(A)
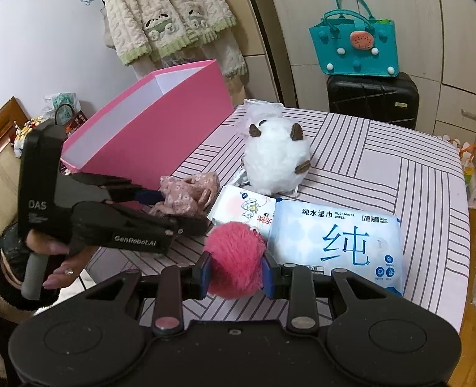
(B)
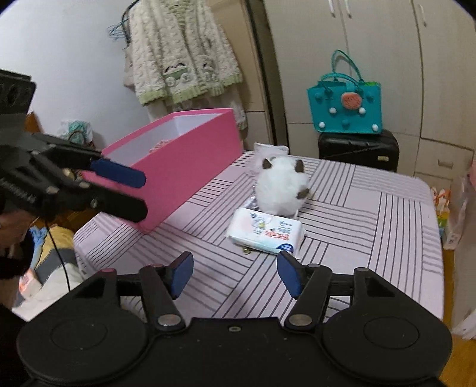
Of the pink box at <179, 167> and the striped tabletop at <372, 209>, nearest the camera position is the striped tabletop.
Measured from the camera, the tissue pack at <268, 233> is 24.4 centimeters away.
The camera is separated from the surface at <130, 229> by 34.5 centimeters.
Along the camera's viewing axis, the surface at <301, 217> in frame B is 29.3 centimeters out.
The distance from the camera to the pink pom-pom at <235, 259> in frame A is 12.7 centimeters.
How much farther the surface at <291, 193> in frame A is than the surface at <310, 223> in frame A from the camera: 6.4 centimeters.
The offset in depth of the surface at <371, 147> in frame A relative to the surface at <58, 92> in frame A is -68.4 centimeters.
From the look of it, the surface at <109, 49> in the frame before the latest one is 109.0 centimeters from the camera.
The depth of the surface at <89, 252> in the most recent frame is 31.8 centimeters.
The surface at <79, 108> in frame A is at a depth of 103.4 centimeters.
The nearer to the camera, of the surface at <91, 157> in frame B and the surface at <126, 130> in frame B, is the surface at <91, 157> in frame B.
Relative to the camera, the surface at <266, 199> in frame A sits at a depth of 21.9 centimeters.
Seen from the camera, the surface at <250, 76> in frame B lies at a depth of 111.1 centimeters.
